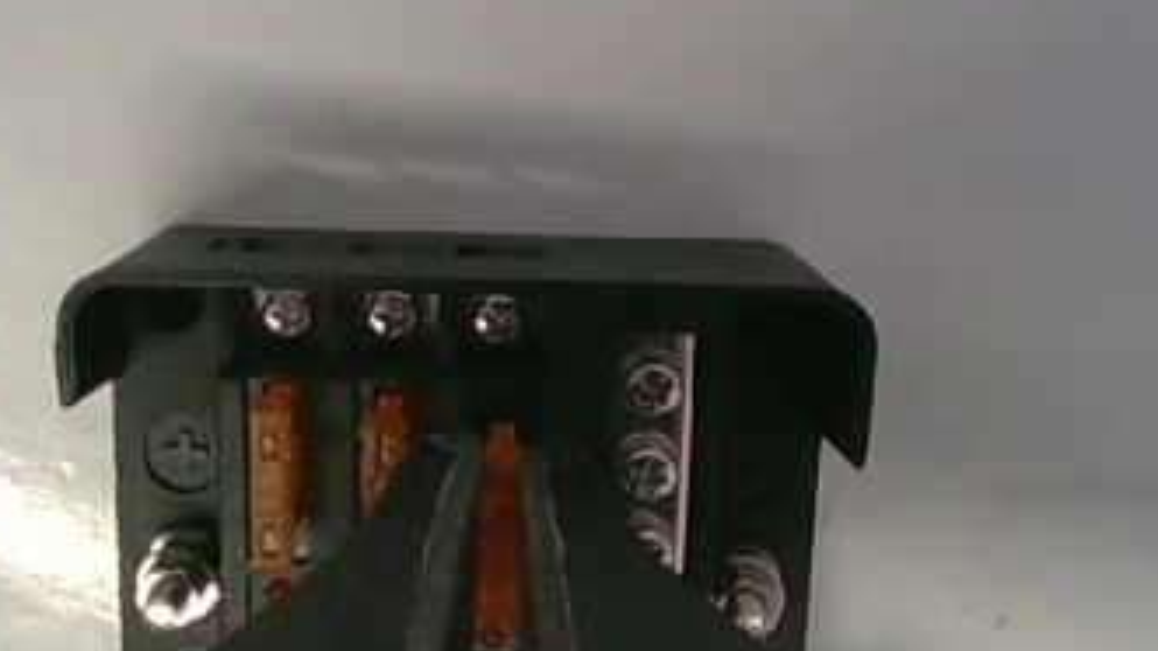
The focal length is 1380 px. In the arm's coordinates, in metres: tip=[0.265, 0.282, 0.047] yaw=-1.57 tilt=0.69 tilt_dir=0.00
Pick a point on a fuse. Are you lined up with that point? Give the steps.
Fuse: at (278, 449)
Where the gripper would land, going straight down: (480, 411)
Error right in the image ≈ -0.024 m
Error up in the image ≈ -0.002 m
Image right, in the arm's axes = (cos(yaw), sin(yaw)) = (cos(-1.57), sin(-1.57)) = (0.001, -1.000)
Image up, in the arm's axes = (-sin(yaw), cos(yaw)) = (1.000, 0.001)
Move = error right * image right + error up * image up = -0.024 * (0.001, -1.000) + (-0.002) * (1.000, 0.001) = (-0.002, 0.024) m
Goal = tip + move = (0.265, 0.282) + (-0.002, 0.024) = (0.263, 0.306) m
Distance to move = sqrt((-0.002)^2 + 0.024^2) = 0.024 m
Lined up (within 0.02 m)? 0.024 >= 0.02, so no
